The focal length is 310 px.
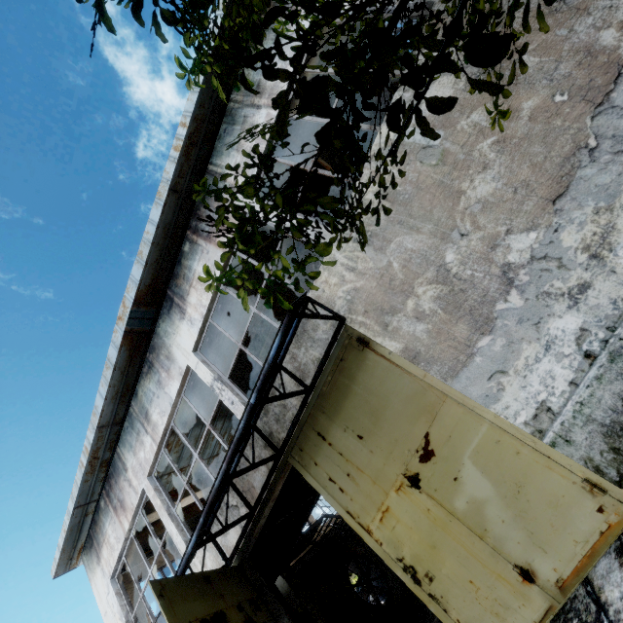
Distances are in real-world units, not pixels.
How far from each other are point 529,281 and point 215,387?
6.40 m

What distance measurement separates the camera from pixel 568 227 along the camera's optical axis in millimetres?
3713

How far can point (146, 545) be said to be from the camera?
11.8m

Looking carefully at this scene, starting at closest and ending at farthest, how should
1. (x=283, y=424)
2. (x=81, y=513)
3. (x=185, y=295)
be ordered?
(x=283, y=424) → (x=185, y=295) → (x=81, y=513)

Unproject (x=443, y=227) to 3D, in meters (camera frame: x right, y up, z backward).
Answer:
(1.93, 1.23, -4.55)

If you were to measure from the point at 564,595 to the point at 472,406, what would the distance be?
215 centimetres

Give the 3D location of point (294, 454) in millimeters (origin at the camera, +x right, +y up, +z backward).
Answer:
(-318, -2665, -5820)

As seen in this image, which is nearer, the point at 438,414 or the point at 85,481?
the point at 438,414

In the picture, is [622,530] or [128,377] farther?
[128,377]

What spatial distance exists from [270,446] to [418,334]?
3631mm

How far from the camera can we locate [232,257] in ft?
24.6

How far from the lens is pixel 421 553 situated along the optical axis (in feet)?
14.5

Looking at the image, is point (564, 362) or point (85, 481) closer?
point (564, 362)

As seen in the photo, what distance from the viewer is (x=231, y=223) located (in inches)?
123

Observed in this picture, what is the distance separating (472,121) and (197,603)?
8.12 meters

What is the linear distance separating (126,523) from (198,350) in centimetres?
606

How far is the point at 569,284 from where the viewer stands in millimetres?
3674

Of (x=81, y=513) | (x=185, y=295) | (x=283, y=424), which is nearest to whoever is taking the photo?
(x=283, y=424)

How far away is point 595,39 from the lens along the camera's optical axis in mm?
3678

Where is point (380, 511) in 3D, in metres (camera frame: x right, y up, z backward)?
(1.06, -3.09, -4.80)

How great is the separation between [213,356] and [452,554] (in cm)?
930

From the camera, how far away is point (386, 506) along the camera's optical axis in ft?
15.6

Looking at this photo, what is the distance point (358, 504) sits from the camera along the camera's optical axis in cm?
502
